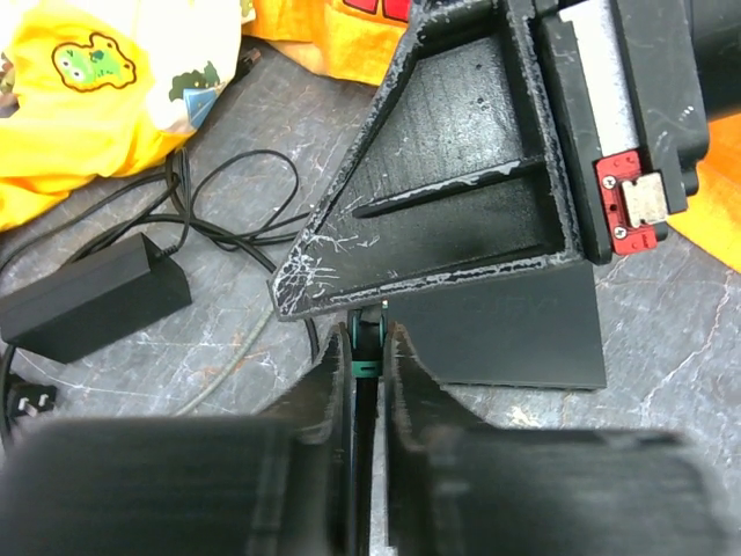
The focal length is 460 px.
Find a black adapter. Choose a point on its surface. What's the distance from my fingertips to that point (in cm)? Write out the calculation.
Where the fingertips would meet: pixel (372, 336), depth ≈ 14.9 cm
Black adapter: pixel (101, 298), depth ≈ 29.5 cm
Forward = object depth - fingertip depth = 29.5 - 14.9 = 14.6 cm
Right of the fingertips ≈ -17.9 cm
Down from the fingertips ≈ -0.6 cm
Total distance = √(forward² + right² + down²) = √(14.6² + (-17.9)² + (-0.6)²) = 23.1 cm
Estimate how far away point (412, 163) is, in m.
0.12
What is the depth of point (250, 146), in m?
0.41
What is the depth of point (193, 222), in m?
0.36
